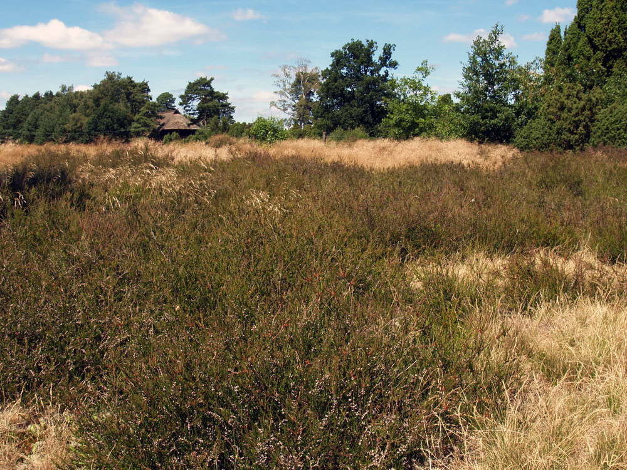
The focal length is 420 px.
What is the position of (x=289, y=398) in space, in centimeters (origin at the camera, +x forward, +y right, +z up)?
(192, -11, -76)

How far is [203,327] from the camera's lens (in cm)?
238

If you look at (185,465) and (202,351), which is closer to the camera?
(185,465)

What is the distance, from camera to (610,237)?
4703mm

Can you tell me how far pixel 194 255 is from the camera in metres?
3.72

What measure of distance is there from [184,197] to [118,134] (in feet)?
117

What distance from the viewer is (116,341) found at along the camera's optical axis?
2.70 meters

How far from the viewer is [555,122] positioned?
15867mm

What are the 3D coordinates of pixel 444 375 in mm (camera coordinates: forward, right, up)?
(2309, 723, -775)

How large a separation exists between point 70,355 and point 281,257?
66.3 inches

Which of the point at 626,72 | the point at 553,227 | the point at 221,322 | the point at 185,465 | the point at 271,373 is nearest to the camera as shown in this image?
the point at 185,465

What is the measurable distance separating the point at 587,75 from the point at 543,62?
391 centimetres

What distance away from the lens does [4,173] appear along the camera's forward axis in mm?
6215

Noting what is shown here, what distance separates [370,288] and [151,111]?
51.1 m

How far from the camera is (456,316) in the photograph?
117 inches

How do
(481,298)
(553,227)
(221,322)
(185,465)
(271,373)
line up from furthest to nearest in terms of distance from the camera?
(553,227) → (481,298) → (221,322) → (271,373) → (185,465)

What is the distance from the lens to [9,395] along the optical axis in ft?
8.13

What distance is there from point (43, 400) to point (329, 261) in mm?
2234

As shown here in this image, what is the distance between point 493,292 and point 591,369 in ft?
3.58

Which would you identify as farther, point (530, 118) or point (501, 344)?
point (530, 118)

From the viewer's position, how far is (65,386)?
240 centimetres

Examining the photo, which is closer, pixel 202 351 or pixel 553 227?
pixel 202 351

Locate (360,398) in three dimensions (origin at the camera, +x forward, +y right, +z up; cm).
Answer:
(196, 22, -77)
